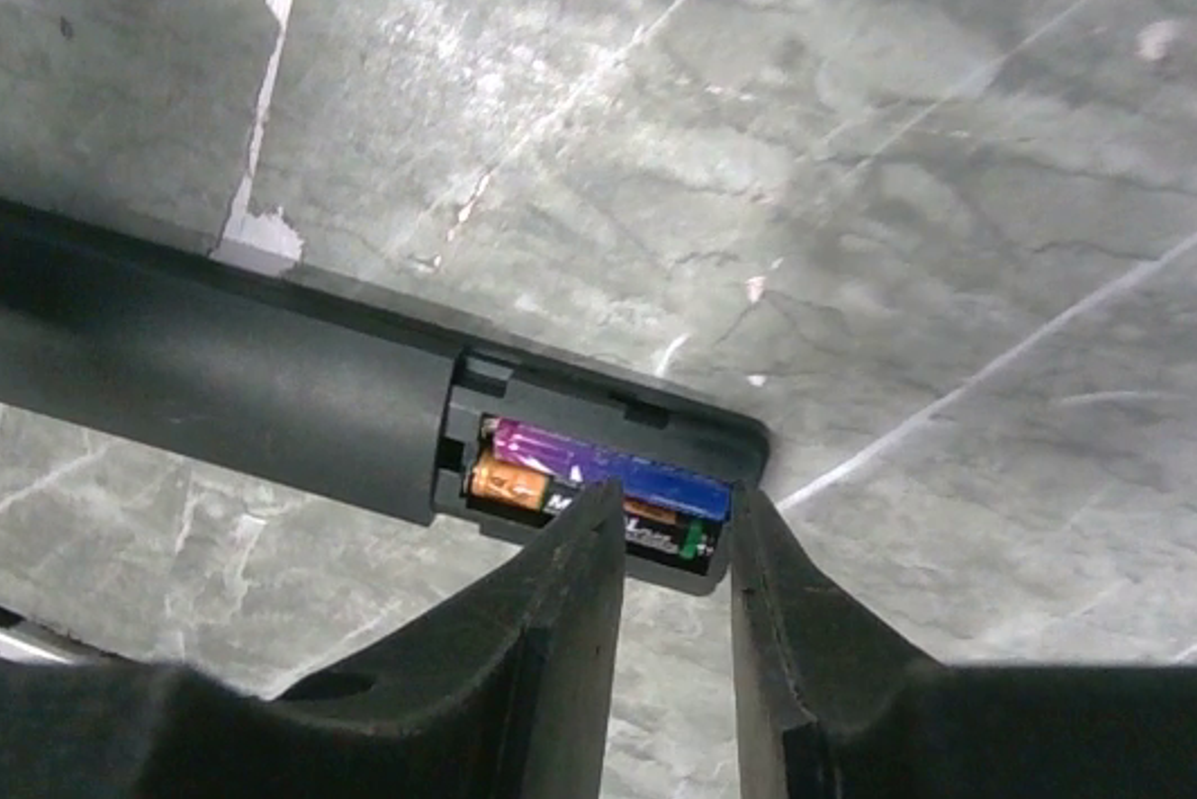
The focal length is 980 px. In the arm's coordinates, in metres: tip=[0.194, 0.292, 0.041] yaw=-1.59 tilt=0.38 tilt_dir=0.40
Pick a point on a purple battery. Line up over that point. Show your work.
Purple battery: pixel (529, 446)
Spot straight below the gripper: (697, 429)
Gap right in the image ≈ -0.029 m
Gap up in the image ≈ -0.005 m
Image right, in the arm's axes = (cos(yaw), sin(yaw)) = (cos(-1.59), sin(-1.59)) = (-0.019, -1.000)
Image up, in the arm's axes = (-sin(yaw), cos(yaw)) = (1.000, -0.019)
Move = gap right * image right + gap up * image up = -0.029 * (-0.019, -1.000) + (-0.005) * (1.000, -0.019) = (-0.004, 0.029) m
Goal = tip + move = (0.194, 0.292) + (-0.004, 0.029) = (0.190, 0.321) m
Length of the move = sqrt((-0.004)^2 + 0.029^2) = 0.029 m
Lined up before the move (within 0.02 m)? 0.029 >= 0.02, so no
